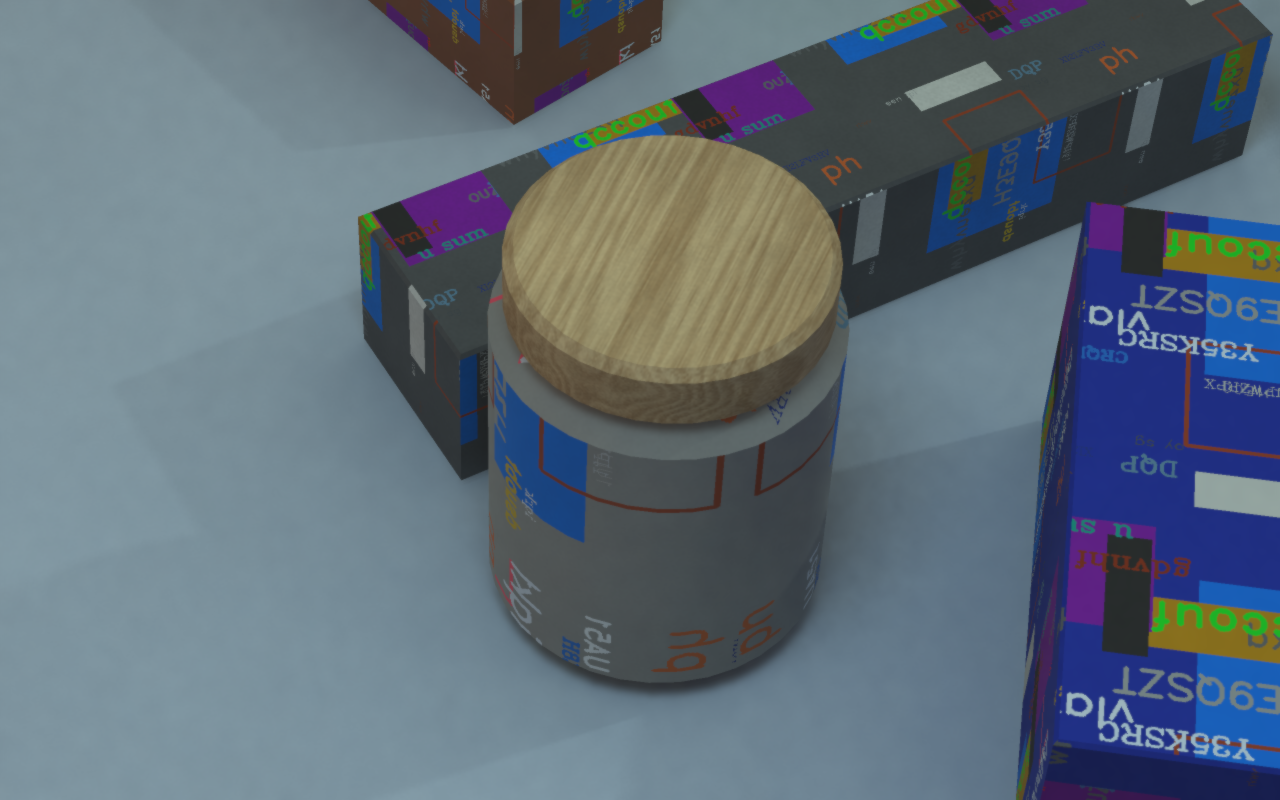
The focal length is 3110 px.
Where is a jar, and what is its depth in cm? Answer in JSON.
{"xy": [663, 406], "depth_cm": 55.8}
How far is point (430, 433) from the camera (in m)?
0.66
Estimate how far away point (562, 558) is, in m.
0.60
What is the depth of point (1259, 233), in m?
0.62
